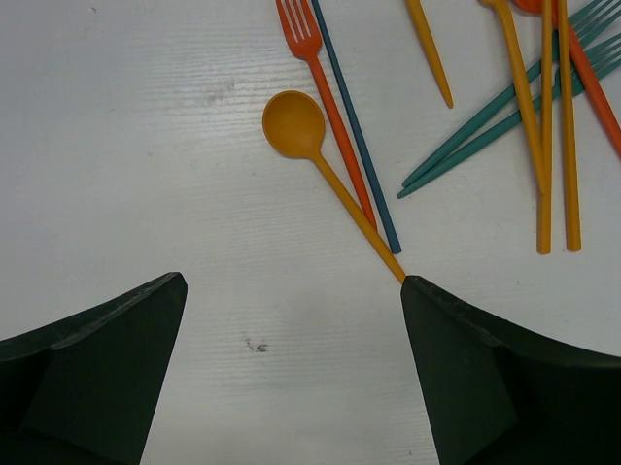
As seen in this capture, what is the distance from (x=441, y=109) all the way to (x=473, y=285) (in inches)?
5.06

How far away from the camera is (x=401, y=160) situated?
0.269m

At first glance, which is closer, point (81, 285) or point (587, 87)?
point (587, 87)

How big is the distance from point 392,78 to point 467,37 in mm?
57

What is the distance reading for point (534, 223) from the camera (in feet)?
0.891

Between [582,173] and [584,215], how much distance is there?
0.097ft

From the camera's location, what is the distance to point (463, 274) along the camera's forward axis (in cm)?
27.6

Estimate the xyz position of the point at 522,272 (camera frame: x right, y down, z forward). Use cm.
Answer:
(15.4, 2.9, 27.5)

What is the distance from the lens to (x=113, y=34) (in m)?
0.263

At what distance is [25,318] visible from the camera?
28.7 centimetres

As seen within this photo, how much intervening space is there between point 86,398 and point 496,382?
0.089m

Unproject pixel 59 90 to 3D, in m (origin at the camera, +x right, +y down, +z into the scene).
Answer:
(-0.179, -0.101, 0.268)

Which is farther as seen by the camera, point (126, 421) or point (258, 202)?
point (258, 202)

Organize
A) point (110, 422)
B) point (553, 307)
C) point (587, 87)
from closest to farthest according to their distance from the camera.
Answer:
point (110, 422) → point (587, 87) → point (553, 307)

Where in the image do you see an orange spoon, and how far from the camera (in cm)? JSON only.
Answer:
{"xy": [335, 184], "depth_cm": 26.5}

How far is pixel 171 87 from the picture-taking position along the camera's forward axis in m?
0.266

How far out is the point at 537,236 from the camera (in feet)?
0.891

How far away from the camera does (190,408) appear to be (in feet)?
0.959
